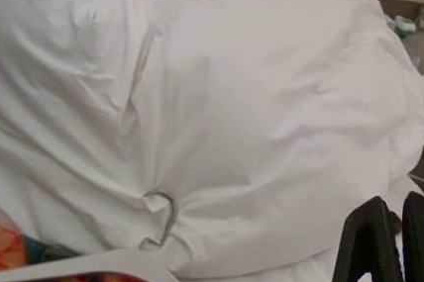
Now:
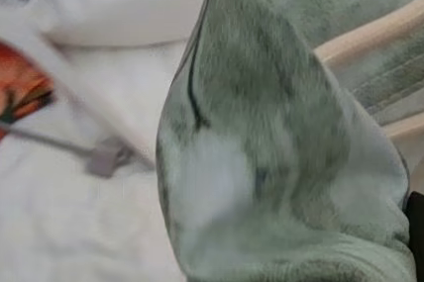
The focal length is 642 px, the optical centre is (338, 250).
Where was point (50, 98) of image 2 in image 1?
out of view
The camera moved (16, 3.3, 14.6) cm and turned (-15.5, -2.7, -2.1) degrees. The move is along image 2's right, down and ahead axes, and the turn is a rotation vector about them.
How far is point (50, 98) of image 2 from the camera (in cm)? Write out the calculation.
In image 1: out of view, so can't triangulate
Depth ≈ 77.3 cm
